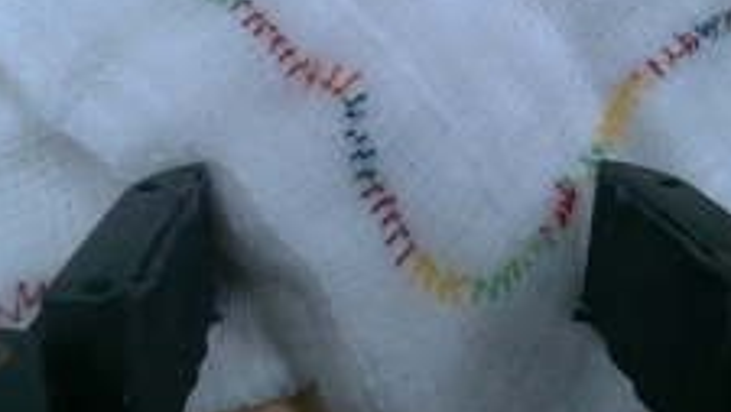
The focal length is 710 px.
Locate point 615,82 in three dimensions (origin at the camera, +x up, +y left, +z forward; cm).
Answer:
(2.0, -4.0, 11.2)

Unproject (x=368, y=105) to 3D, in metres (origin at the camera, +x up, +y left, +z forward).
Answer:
(0.014, 0.000, 0.099)

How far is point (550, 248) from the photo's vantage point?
98mm

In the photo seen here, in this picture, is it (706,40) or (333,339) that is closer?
(333,339)

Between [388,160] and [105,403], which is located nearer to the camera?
[105,403]

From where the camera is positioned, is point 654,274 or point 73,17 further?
point 73,17

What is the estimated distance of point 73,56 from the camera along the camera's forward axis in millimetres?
97

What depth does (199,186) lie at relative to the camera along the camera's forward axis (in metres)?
0.09

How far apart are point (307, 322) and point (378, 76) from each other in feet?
0.12

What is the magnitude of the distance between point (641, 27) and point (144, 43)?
78mm

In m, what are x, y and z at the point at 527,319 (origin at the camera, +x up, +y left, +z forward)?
(-0.015, -0.021, 0.094)

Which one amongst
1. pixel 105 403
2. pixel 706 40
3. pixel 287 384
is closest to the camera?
pixel 105 403

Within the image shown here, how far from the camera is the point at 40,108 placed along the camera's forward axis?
0.09 metres

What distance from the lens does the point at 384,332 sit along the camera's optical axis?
91 millimetres

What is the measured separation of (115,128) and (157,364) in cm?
3.8

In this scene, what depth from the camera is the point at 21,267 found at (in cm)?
8.9

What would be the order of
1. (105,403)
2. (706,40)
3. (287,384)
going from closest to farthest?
1. (105,403)
2. (287,384)
3. (706,40)

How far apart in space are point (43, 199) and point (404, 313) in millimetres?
50

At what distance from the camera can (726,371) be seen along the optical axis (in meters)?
0.07

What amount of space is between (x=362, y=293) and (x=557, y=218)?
30mm

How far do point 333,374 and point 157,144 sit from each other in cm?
3.8

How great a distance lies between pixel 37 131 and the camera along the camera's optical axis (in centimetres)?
9.4

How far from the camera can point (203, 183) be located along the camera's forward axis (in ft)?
0.29
